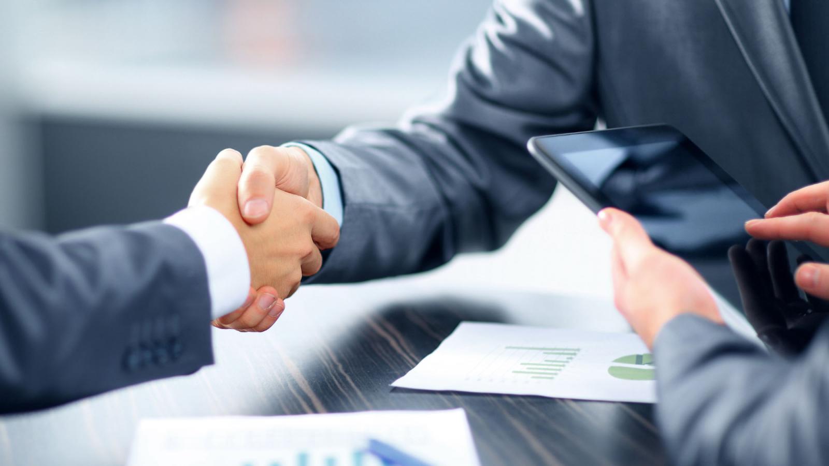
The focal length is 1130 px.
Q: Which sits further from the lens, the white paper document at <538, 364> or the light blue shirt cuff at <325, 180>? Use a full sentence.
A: Comparing the white paper document at <538, 364> and the light blue shirt cuff at <325, 180>, the more distant object is the light blue shirt cuff.
